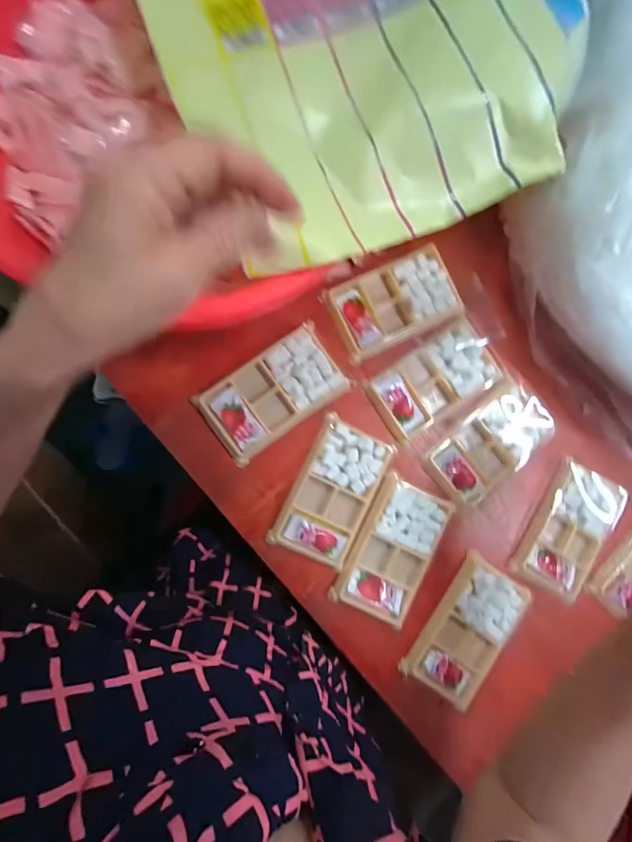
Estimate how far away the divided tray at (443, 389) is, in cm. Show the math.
Opposite edges: (381, 416), (488, 342)
Actual span ≈ 13.3 cm
Span in pixels = √((488 - 381)² + (416 - 342)²) = 130 px
Focal length ≈ 390 px
Depth = focal length · actual span / span in pixels = 390 · 13.3 / 130 = 39.9 cm
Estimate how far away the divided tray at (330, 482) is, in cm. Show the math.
Opposite edges: (362, 431), (300, 554)
Actual span ≈ 13.2 cm
Span in pixels = √((362 - 300)² + (554 - 431)²) = 138 px
Depth = focal length · actual span / span in pixels = 390 · 13.2 / 138 = 37.3 cm
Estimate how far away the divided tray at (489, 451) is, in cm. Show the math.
Opposite edges: (440, 486), (540, 402)
Actual span ≈ 13.5 cm
Span in pixels = √((540 - 440)² + (486 - 402)²) = 131 px
Depth = focal length · actual span / span in pixels = 390 · 13.5 / 131 = 40.2 cm
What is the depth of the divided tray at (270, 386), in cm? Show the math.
Opposite edges: (215, 435), (329, 355)
Actual span ≈ 13.6 cm
Span in pixels = √((329 - 215)² + (435 - 355)²) = 139 px
Depth = focal length · actual span / span in pixels = 390 · 13.6 / 139 = 38.2 cm
